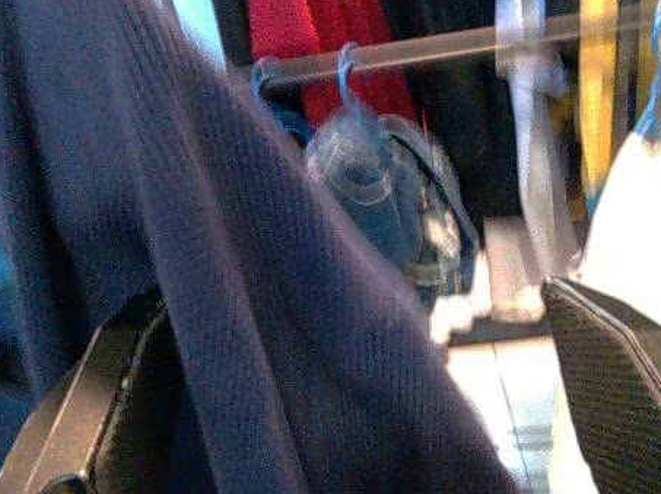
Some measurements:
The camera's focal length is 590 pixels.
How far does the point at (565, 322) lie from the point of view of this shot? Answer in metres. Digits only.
0.110
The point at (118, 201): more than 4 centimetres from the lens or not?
Yes
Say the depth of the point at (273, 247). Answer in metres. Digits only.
0.096
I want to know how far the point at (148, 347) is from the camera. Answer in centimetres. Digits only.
9.0
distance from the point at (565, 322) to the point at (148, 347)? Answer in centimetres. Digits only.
7.4
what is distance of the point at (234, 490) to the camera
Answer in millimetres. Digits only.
88
